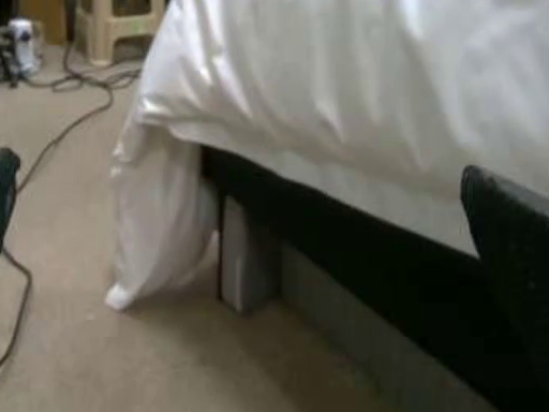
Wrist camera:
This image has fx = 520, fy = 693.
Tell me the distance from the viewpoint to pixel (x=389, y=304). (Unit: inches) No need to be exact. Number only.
24
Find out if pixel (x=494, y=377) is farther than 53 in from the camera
No
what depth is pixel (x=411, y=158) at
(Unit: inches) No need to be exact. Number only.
19
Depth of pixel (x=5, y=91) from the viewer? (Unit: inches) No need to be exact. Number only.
71
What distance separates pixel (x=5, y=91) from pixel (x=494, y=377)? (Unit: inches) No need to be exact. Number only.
71
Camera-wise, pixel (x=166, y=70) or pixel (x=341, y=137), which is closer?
pixel (x=341, y=137)
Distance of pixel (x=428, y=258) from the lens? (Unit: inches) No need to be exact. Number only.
22
